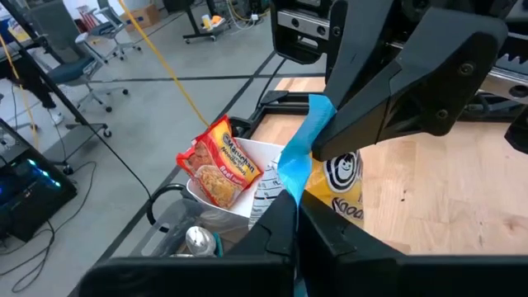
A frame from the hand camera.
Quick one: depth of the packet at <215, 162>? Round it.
0.45 meters from the camera.
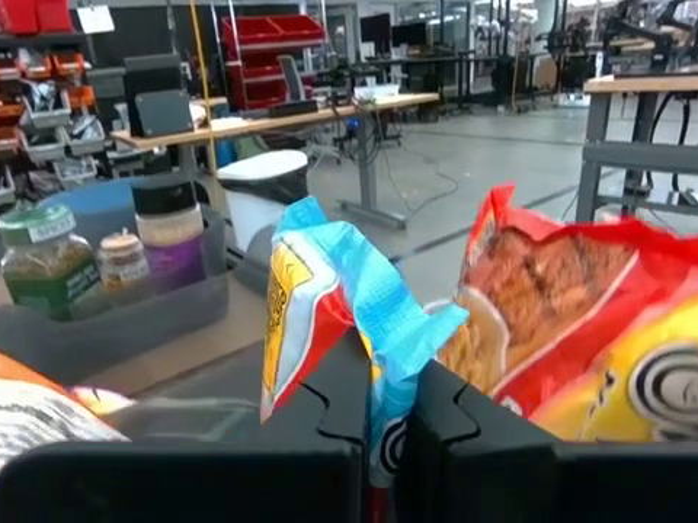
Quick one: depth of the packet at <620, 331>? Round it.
0.12 meters from the camera.
